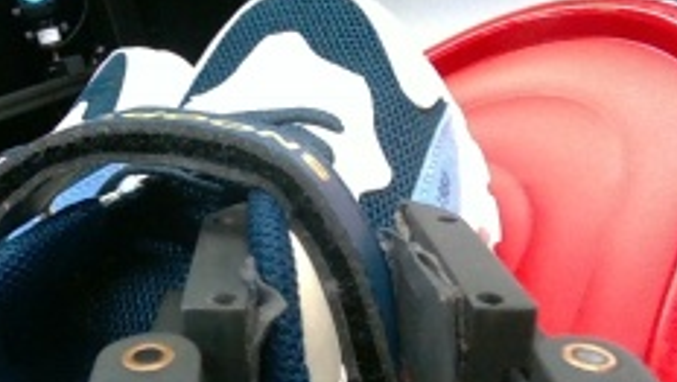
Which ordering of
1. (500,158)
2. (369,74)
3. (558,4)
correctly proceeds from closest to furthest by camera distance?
1. (369,74)
2. (500,158)
3. (558,4)

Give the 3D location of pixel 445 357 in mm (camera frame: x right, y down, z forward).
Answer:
(13, 21, 80)

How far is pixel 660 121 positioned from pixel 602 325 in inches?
2.49

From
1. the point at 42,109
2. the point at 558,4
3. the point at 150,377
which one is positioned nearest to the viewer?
the point at 150,377

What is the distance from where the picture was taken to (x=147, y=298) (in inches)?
4.60

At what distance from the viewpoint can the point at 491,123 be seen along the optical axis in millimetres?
218

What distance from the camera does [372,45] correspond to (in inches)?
6.46

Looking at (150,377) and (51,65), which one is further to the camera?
(51,65)

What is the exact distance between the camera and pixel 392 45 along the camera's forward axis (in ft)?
0.54

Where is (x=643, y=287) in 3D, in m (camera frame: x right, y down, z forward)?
(0.072, 0.023, 0.158)

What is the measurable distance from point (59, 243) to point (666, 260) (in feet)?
0.45

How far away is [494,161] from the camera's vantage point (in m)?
0.21

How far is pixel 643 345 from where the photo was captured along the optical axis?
0.489 feet

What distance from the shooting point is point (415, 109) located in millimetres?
154

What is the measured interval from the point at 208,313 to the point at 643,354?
11.5 cm

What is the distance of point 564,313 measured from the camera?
0.17m

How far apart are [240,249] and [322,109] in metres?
0.07

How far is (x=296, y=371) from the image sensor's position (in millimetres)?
81

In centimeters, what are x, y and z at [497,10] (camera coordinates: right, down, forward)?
(35.4, -40.8, 149.3)

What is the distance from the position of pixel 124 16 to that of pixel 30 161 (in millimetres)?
1376

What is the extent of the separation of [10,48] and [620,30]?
1224mm

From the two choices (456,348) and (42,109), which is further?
(42,109)
